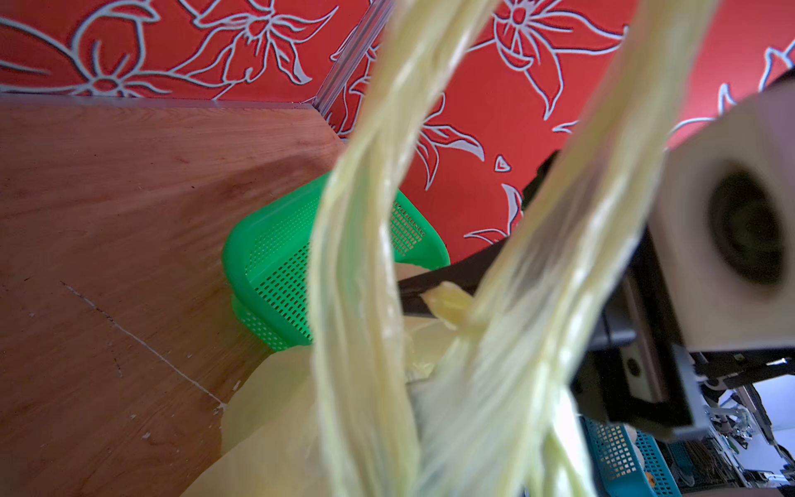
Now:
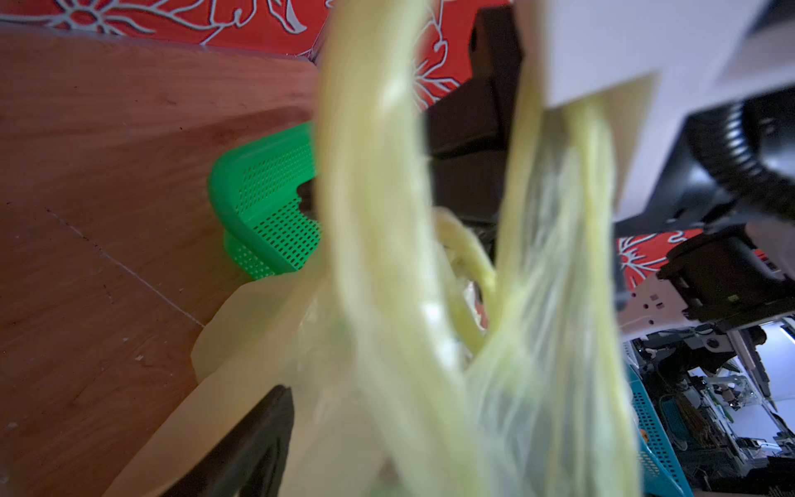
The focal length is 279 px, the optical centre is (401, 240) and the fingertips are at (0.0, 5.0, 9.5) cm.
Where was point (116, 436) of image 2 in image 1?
out of view
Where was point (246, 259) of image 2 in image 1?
[254, 322]
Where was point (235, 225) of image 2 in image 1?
[244, 291]
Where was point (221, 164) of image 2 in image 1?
[237, 229]
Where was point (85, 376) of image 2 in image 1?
[92, 461]
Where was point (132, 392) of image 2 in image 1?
[138, 475]
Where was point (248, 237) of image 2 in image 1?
[255, 303]
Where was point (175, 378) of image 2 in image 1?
[182, 455]
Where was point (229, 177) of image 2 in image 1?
[243, 241]
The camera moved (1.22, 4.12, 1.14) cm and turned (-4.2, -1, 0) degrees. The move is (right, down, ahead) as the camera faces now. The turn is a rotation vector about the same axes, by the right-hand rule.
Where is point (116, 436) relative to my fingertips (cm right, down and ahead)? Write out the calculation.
In image 1: out of view, so can't triangulate
Depth by eye ≈ 20.1 cm
Right of the camera ≈ -20.7 cm
Down from the camera ≈ 13.3 cm
From the fingertips = (right, down, depth) - fingertips = (-20.7, 13.3, 20.1) - (0.0, 5.0, 9.5) = (-20.7, 8.3, 10.6) cm
Would closing now pinch that exact spot? no
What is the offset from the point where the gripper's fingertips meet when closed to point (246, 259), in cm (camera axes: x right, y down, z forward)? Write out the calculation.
In image 1: (254, 322)
Lens distortion: small, but non-square pixels can throw off triangulation
Depth by eye ≈ 29.5 cm
Right of the camera ≈ -16.5 cm
Down from the camera ≈ 1.8 cm
From the fingertips = (right, down, depth) - fingertips = (-16.5, 1.8, 29.5) - (0.0, 5.0, 9.5) = (-16.5, -3.2, 20.0) cm
Would closing now pinch that exact spot? no
